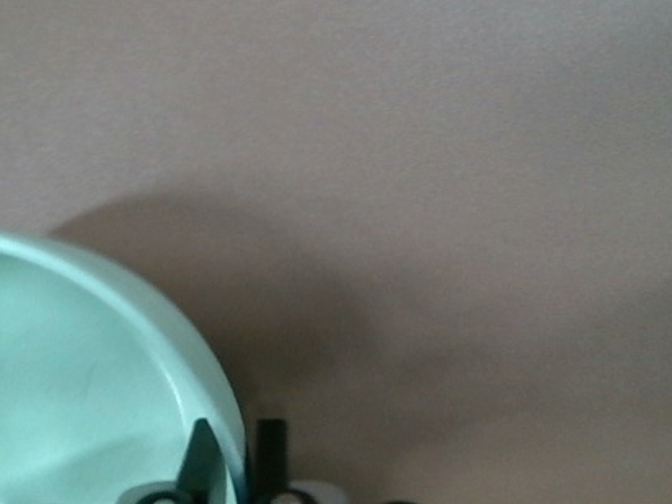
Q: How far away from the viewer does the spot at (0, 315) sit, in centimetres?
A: 16.9cm.
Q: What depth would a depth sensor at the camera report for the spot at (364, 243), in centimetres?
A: 18.3cm.
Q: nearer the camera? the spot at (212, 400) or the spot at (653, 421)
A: The spot at (212, 400).
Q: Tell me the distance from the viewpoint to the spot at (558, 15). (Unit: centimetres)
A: 16.8cm.
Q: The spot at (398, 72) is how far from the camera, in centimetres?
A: 17.3cm.
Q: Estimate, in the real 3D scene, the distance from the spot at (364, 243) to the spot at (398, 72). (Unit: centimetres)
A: 4.9cm.
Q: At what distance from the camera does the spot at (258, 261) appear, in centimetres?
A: 18.6cm.
